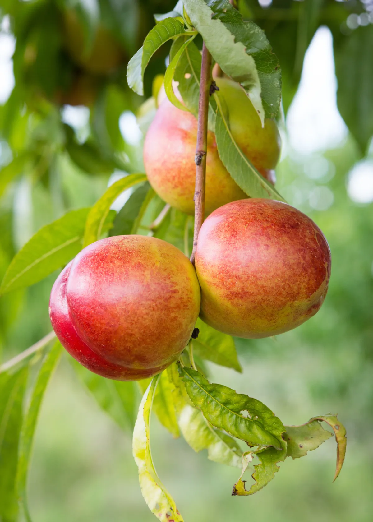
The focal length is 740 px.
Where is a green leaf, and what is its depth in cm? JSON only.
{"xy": [233, 411], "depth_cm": 30.2}
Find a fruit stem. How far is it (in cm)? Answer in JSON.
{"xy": [201, 144], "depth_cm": 31.9}
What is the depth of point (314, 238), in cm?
30.8
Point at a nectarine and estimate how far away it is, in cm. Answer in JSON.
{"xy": [126, 306], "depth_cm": 28.9}
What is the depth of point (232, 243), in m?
0.303
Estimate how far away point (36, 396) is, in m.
0.435
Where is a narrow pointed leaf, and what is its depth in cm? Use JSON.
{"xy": [32, 422], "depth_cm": 43.8}
